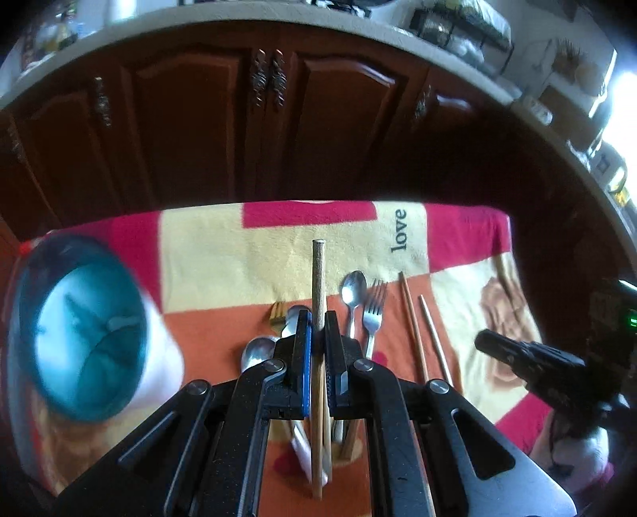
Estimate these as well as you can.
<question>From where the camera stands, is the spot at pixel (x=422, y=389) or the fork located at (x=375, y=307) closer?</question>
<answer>Pretty sure it's the spot at pixel (x=422, y=389).</answer>
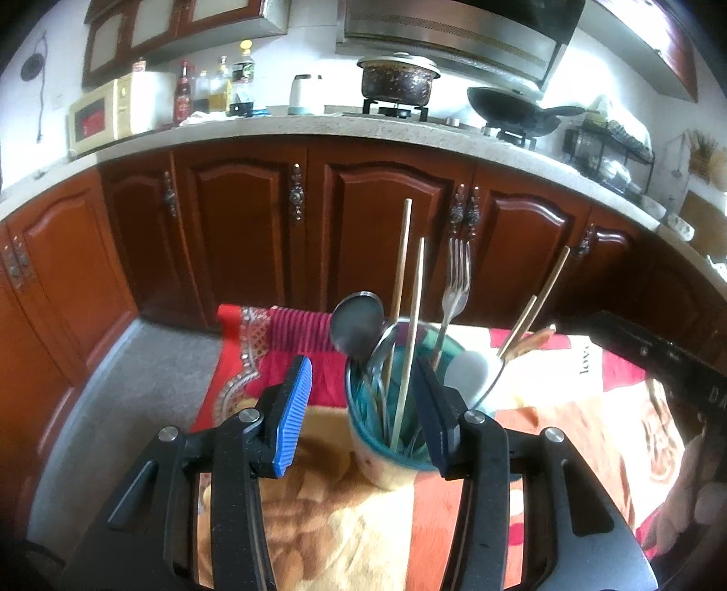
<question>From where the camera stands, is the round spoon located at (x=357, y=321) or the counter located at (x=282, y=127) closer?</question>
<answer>Pretty sure it's the round spoon.</answer>
